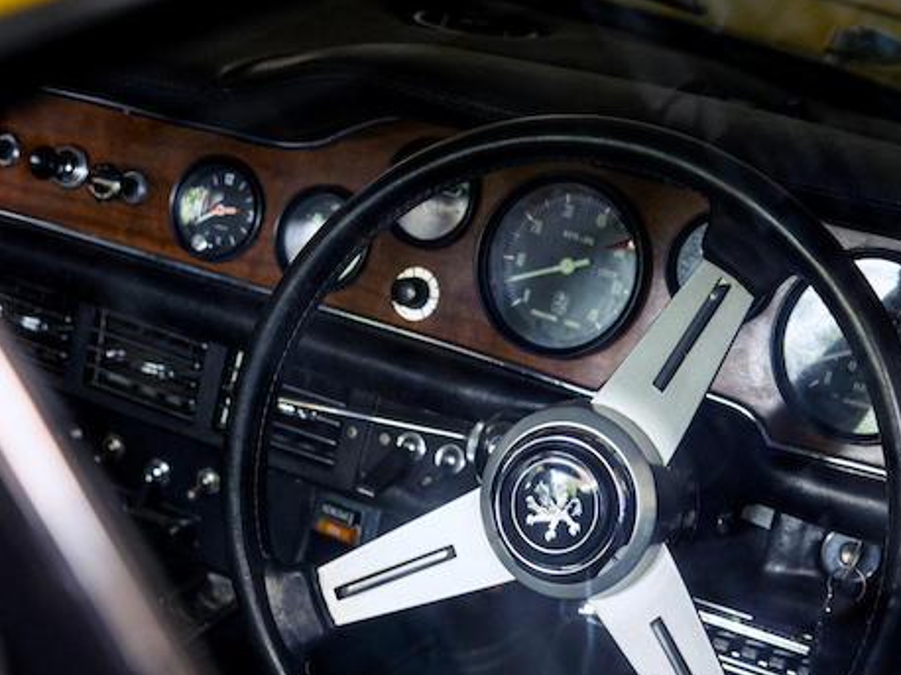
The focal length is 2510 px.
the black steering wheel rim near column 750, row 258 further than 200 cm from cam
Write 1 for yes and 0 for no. 0
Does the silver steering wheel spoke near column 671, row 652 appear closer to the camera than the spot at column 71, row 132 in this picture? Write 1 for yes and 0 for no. 1
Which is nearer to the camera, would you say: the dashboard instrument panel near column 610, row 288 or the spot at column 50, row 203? the dashboard instrument panel near column 610, row 288
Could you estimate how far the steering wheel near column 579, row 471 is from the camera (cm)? ~129.9 cm
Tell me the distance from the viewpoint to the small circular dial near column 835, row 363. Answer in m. ~1.395 m
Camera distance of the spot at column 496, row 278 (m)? ~1.528 m
